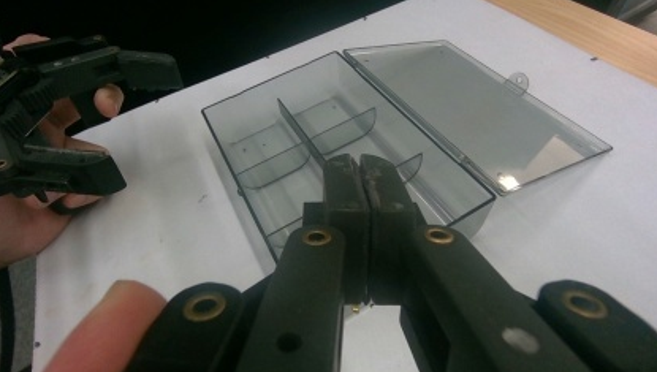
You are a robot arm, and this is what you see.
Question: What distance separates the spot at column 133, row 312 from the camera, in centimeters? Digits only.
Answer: 5.4

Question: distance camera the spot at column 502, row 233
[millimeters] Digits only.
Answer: 222

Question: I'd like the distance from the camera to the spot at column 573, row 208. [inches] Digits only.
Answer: 8.9

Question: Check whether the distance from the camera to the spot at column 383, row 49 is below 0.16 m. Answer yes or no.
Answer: No

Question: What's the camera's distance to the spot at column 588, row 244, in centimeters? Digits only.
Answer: 21.0

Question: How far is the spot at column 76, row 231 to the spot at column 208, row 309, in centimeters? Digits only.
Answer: 27.5

